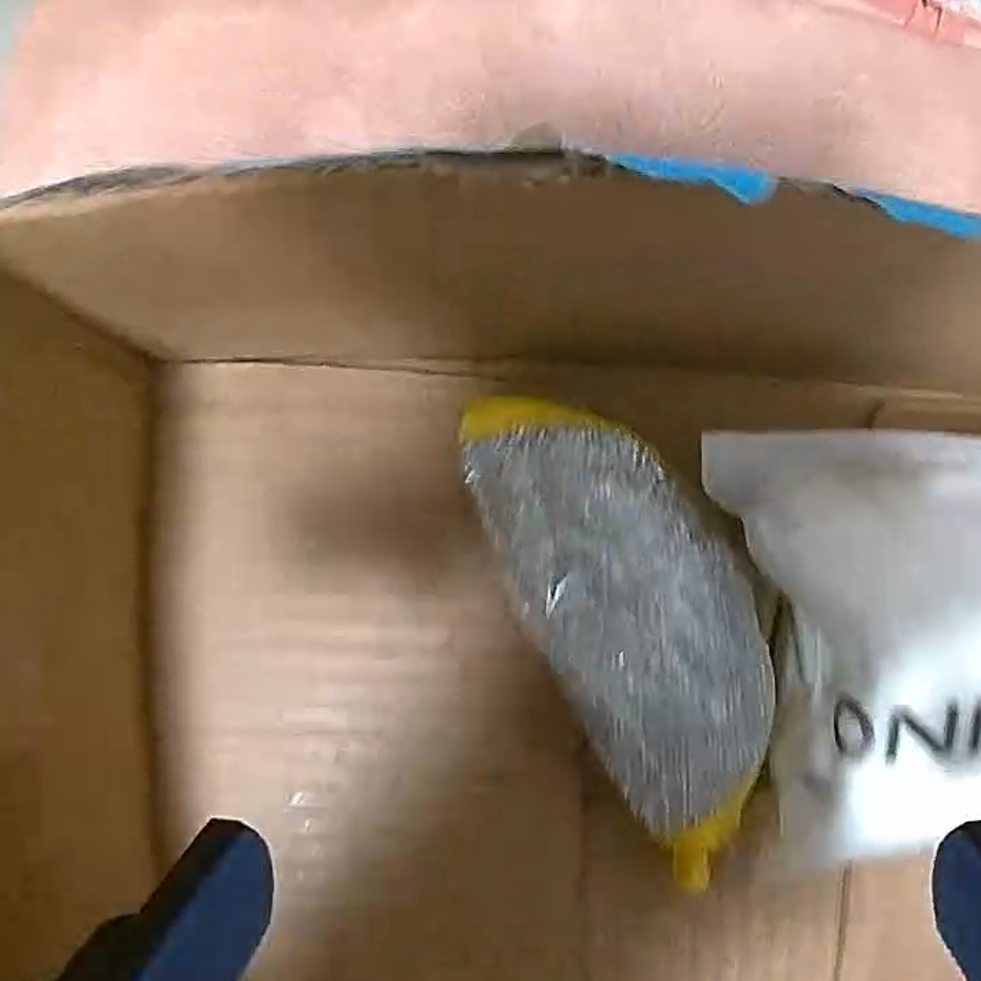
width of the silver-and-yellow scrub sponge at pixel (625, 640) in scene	5.2 centimeters
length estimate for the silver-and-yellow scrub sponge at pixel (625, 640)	11.0 centimeters
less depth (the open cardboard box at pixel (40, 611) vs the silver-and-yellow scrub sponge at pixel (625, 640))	The open cardboard box
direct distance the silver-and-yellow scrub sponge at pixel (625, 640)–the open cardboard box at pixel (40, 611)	12.9 centimeters
